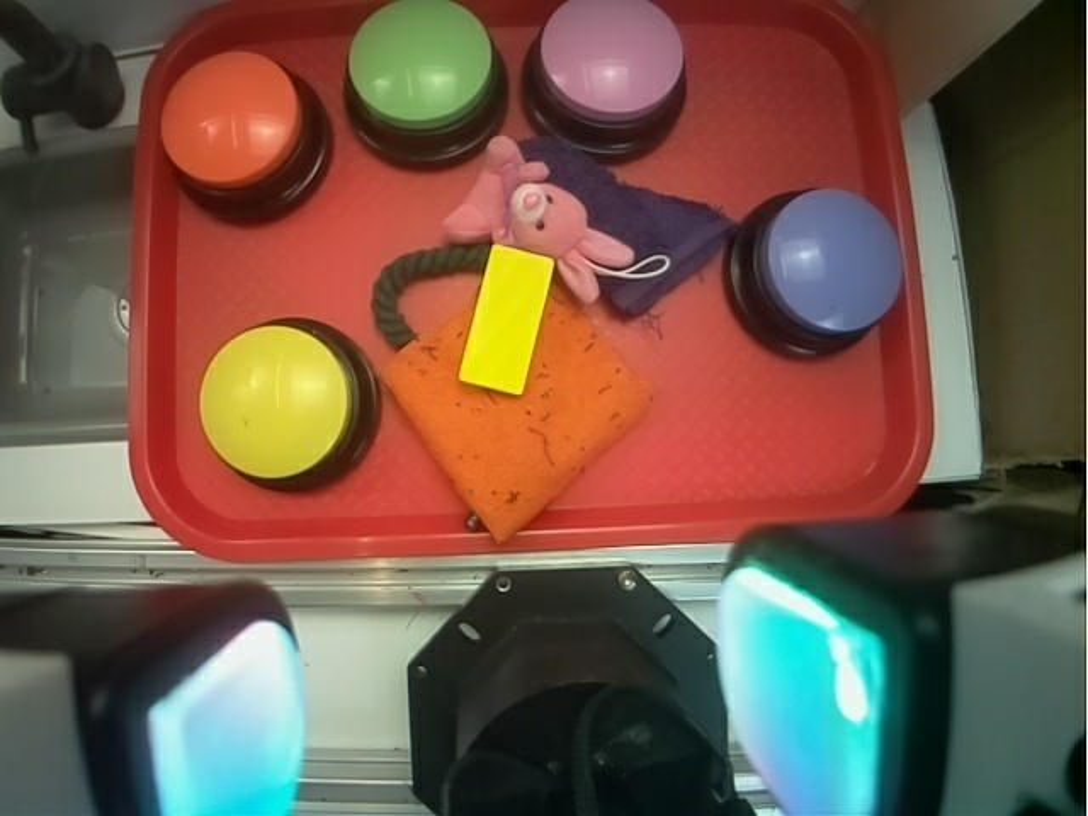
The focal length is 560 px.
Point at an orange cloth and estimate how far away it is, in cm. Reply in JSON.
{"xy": [544, 425], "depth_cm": 26.3}
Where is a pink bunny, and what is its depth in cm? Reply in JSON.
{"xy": [529, 211], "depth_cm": 24.9}
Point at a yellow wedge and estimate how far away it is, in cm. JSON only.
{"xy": [509, 320], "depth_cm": 25.7}
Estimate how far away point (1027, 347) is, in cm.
27.5
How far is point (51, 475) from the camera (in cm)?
28.7
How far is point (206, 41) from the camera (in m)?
0.289
